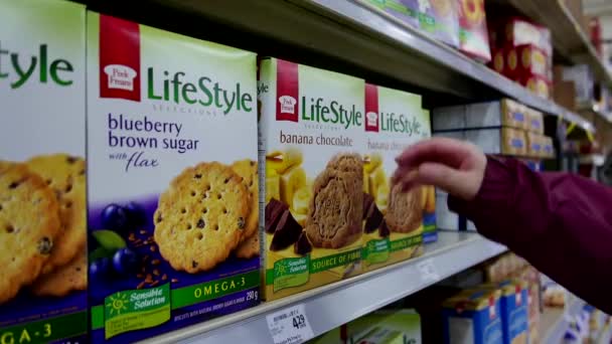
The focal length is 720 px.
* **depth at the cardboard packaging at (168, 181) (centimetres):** 46.9
